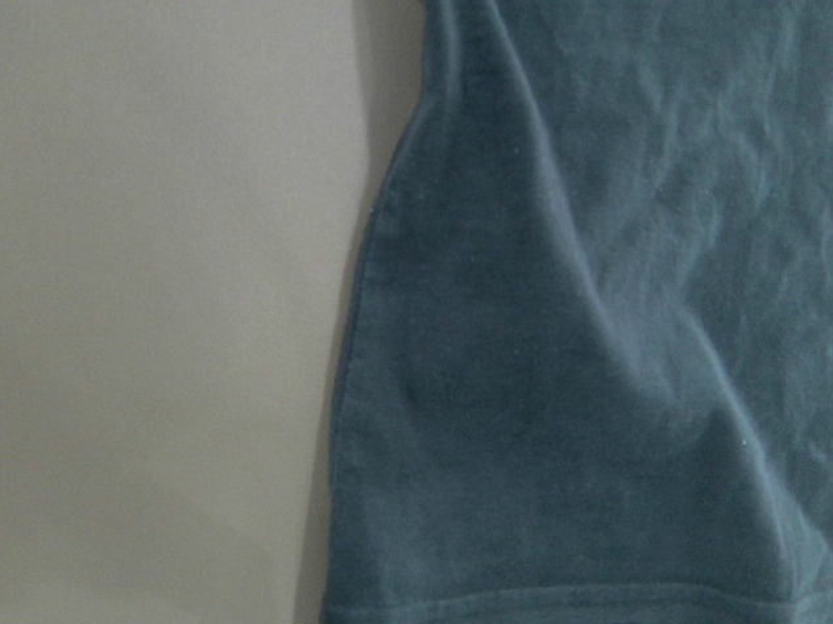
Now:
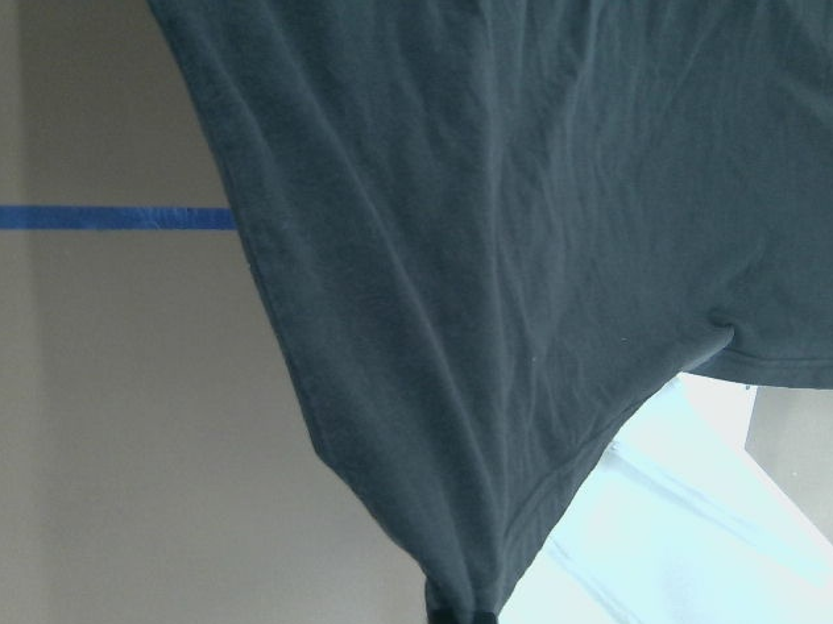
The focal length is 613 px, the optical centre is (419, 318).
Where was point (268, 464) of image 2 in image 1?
out of view
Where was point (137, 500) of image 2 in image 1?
out of view
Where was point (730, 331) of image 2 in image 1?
out of view
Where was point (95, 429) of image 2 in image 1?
out of view
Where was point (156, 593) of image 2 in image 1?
out of view
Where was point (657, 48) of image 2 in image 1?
out of view
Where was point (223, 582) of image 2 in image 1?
out of view
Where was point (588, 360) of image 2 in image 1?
out of view
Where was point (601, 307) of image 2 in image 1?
out of view
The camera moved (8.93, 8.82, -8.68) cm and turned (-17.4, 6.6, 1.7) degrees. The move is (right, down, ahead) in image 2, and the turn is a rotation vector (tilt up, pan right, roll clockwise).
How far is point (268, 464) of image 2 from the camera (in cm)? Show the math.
In image 1: out of view, so can't triangulate
Depth by eye: about 31.6 cm
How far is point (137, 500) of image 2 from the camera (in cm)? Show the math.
In image 1: out of view, so can't triangulate
Depth by eye: about 29.4 cm
